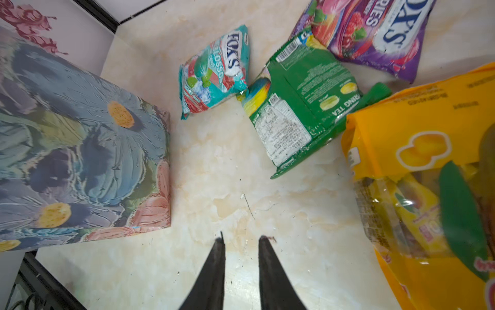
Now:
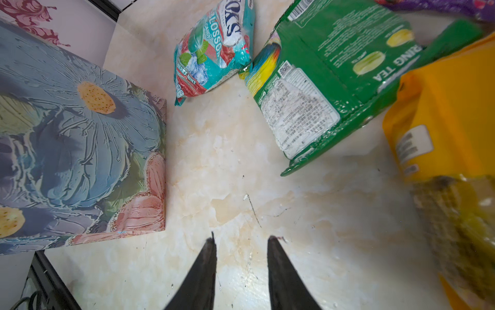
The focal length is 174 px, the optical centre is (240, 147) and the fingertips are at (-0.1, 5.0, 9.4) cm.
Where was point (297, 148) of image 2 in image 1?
[282, 159]
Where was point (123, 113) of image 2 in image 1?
[140, 126]
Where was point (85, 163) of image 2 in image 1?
[115, 168]
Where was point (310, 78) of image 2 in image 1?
[291, 108]
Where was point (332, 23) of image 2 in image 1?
[307, 71]
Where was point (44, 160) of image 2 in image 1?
[88, 165]
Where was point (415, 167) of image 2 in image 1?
[353, 172]
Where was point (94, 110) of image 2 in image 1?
[120, 125]
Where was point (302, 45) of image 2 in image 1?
[286, 83]
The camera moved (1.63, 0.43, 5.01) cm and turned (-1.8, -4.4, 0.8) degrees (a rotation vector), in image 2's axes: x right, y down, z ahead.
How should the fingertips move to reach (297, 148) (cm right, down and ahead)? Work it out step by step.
Same point in image 1: (282, 159)
Lens distortion: small
Without the rotation = (282, 159) rotated by (1.8, 4.4, -0.8) degrees = (296, 153)
Shift in y = 153 − 148 = 5 px, too small to triangulate
Depth ≈ 14.9 cm
Right of the camera = (x − centre x) × depth ÷ focal length = (297 − 240) × 14.9 ÷ 174 = 4.9 cm
Down from the camera = (y − centre y) × depth ÷ focal length = (148 − 147) × 14.9 ÷ 174 = 0.1 cm
From the fingertips = (right, down, depth) − fingertips = (4.9, 0.1, 14.9) − (-0.1, 5.0, 9.4) = (5.0, -4.9, 5.5) cm
Would the fingertips close on that exact spot? no
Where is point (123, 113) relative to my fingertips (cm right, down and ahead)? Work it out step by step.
Same point in image 1: (140, 126)
Lens distortion: small
Without the rotation = (140, 126) rotated by (1.8, 4.4, -0.8) degrees = (156, 123)
Shift in x = 156 − 123 = 33 px
Pixels from centre = 156 − 240 = -84 px
Depth = (focal length × move right − pixels from centre × move ahead) ÷ shift = (174 × 1.63 − (-84) × 5.01) ÷ 33 = (283.62 − (-420.84)) ÷ 33 = 704.46 ÷ 33 = 21.3 cm
Right of the camera ≈ -14.3 cm
Down from the camera ≈ -3.8 cm
From the fingertips = (right, down, depth) − fingertips = (-14.3, -3.8, 21.3) − (-0.1, 5.0, 9.4) = (-14.2, -8.8, 11.9) cm
Would the fingertips close on that exact spot? no
